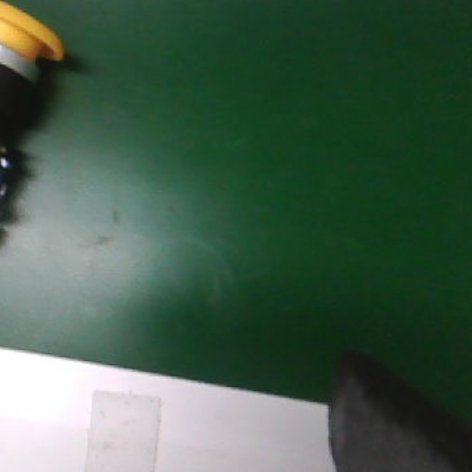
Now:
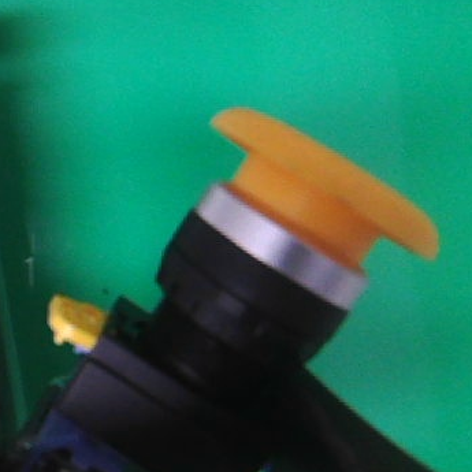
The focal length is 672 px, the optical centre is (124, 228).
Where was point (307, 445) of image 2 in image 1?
on the gripper
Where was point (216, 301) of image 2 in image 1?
moved
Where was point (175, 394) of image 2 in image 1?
moved
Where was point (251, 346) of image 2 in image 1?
moved
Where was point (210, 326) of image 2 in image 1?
moved
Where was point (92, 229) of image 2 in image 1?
out of view
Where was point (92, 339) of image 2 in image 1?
moved
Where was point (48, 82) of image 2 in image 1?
out of view
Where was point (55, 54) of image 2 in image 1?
out of view
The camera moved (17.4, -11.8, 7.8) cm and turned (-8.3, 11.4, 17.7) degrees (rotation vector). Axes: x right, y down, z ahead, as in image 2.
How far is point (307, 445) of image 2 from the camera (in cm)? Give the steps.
Same point in image 1: it moves with the camera, so can't triangulate
Estimated depth ≈ 8.8 cm
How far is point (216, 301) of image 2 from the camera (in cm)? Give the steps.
Same point in image 1: it moved, so can't triangulate
Estimated depth ≈ 10.0 cm
